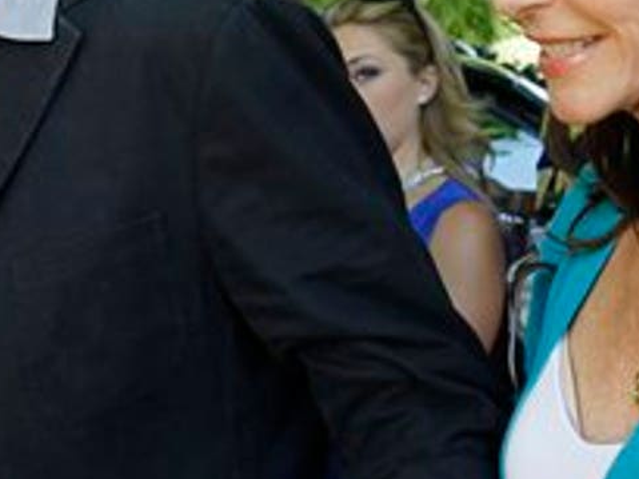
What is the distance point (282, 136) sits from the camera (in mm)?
1684

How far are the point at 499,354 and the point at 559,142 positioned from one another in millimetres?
1314

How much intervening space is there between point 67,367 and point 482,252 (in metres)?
1.92

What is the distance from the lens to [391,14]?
426cm

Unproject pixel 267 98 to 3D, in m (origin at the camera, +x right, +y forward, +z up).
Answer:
(-0.05, 1.70, 0.15)

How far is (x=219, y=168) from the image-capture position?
1.70m

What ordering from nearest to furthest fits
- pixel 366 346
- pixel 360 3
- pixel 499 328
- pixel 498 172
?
1. pixel 366 346
2. pixel 499 328
3. pixel 360 3
4. pixel 498 172

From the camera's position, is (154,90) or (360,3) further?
(360,3)

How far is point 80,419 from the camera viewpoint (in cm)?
174

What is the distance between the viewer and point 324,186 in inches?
66.6

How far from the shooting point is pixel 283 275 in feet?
5.53

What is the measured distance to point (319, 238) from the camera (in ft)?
5.54

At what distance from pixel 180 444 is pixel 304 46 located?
45cm

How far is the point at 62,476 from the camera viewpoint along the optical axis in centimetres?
176

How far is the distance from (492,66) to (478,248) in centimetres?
431

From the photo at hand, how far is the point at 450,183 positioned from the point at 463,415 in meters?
2.11

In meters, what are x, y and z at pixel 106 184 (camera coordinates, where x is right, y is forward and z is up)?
(-0.23, 1.73, 0.06)

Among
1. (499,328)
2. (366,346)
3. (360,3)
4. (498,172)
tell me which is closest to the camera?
(366,346)

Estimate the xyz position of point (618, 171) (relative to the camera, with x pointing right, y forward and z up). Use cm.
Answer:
(33, 179, 7)

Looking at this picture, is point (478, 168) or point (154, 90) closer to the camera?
point (154, 90)

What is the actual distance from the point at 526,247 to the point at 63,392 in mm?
2851

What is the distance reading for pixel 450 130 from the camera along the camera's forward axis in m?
4.04

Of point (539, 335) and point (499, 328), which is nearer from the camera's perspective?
point (539, 335)
